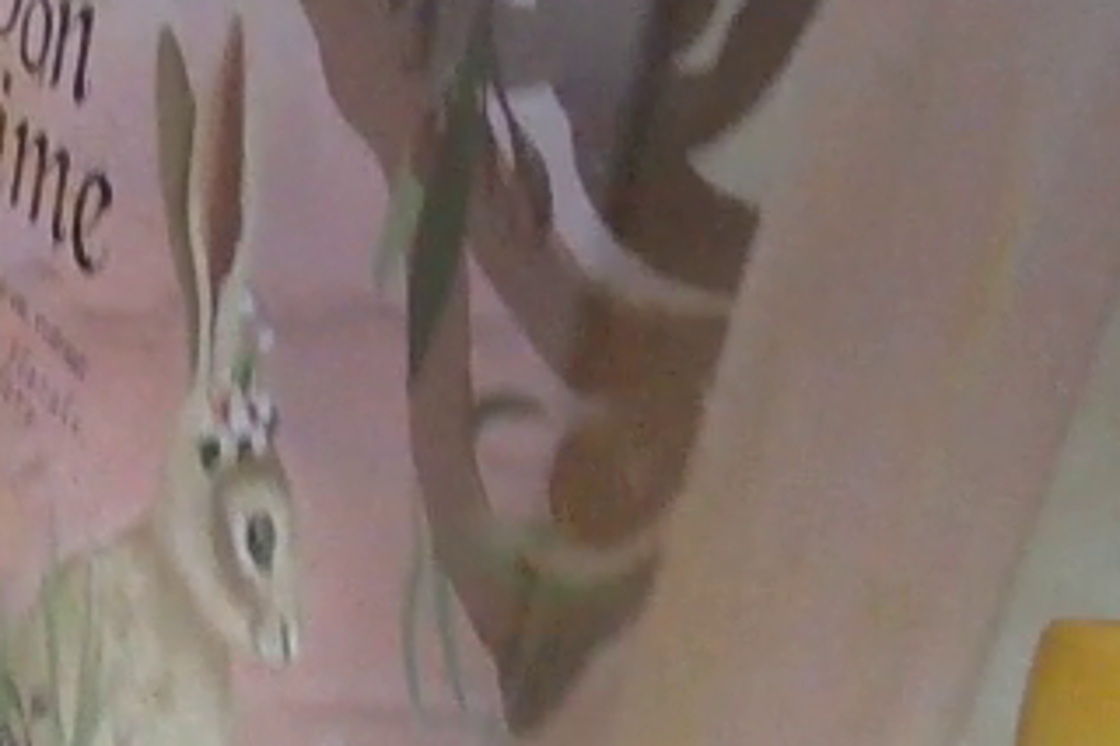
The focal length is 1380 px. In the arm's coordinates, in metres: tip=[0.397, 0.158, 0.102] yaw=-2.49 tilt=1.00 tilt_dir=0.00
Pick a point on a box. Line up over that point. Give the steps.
Box: at (502, 19)
Where the gripper would land: (542, 660)
Gap right in the picture ≈ 0.008 m (as if seen from straight overhead; perspective puts the point's pixel left of the landing spot)
Gap up in the picture ≈ 0.045 m
Picture right, in the arm's axes = (cos(yaw), sin(yaw)) = (cos(-2.49), sin(-2.49)) = (-0.795, -0.606)
Picture up, in the arm's axes = (-sin(yaw), cos(yaw)) = (0.606, -0.795)
Move = gap right * picture right + gap up * picture up = 0.008 * (-0.795, -0.606) + 0.045 * (0.606, -0.795) = (0.021, -0.041) m
Goal = tip + move = (0.397, 0.158) + (0.021, -0.041) = (0.418, 0.117) m
Distance to move = sqrt(0.021^2 + (-0.041)^2) = 0.046 m
Already lined up (within 0.02 m)? 0.046 >= 0.02, so no
